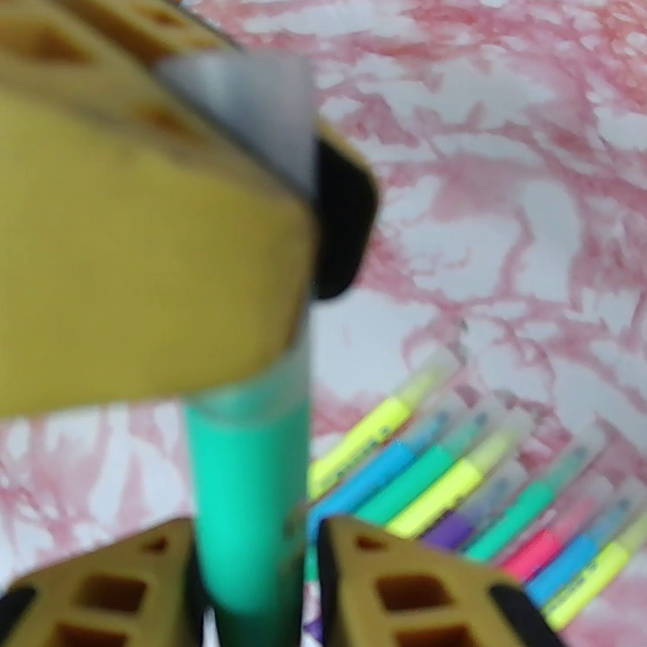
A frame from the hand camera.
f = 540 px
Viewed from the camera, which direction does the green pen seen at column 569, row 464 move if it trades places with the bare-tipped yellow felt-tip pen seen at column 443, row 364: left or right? left
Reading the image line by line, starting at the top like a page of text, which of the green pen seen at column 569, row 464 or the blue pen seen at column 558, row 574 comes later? the blue pen
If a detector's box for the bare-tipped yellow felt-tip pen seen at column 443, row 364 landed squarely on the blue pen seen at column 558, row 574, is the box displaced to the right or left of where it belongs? right
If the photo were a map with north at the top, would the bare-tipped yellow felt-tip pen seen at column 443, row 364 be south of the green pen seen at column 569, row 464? no
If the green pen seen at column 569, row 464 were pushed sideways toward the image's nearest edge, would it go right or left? right
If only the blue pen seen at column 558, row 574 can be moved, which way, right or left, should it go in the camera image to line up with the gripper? left
